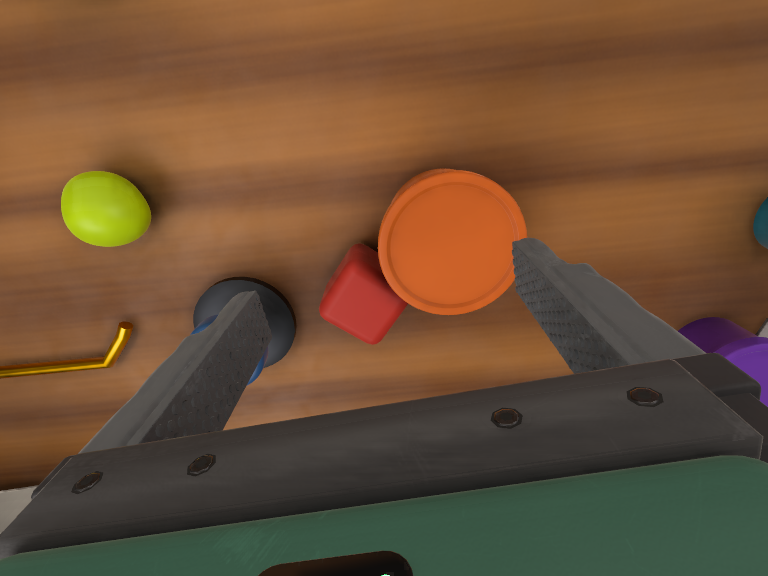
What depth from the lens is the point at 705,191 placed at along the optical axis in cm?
28.6

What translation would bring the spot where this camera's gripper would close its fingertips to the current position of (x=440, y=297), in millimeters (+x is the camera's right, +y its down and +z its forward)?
(33, 4, 68)

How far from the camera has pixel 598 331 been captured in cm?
10.3

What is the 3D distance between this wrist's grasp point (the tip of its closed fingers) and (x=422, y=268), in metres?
0.07

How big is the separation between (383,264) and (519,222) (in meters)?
0.08

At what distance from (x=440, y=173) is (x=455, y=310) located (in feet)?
0.27

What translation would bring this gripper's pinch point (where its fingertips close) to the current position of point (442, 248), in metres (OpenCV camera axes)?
(0.032, -0.024, 0.056)

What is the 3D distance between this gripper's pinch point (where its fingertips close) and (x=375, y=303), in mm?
82

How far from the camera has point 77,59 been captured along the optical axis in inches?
10.17

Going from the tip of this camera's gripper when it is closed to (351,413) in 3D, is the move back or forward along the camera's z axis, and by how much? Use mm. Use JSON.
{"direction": "back", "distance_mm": 111}

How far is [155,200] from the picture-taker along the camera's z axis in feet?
0.95

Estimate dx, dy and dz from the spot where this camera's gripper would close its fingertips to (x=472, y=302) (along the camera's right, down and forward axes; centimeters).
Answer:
(5.2, 0.7, 6.8)

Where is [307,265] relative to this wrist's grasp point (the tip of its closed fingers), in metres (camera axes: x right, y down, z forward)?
(-0.056, -0.018, 0.123)

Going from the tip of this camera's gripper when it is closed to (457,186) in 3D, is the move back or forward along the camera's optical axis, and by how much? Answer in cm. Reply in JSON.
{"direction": "forward", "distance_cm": 4.3}

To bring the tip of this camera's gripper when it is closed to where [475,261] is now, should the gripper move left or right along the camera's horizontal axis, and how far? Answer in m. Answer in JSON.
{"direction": "right", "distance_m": 0.052}

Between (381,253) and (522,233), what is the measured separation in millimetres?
79

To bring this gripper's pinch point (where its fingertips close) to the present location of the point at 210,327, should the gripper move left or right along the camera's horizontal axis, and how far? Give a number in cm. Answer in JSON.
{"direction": "left", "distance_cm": 6.4}

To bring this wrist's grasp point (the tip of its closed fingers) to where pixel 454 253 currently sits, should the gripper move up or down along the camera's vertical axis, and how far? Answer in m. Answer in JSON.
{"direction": "up", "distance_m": 0.021}

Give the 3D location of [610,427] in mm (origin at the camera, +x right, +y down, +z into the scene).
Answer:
(32, 20, 60)

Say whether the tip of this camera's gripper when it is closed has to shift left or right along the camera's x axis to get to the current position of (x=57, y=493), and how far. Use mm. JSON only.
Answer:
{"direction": "left", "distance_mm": 56}
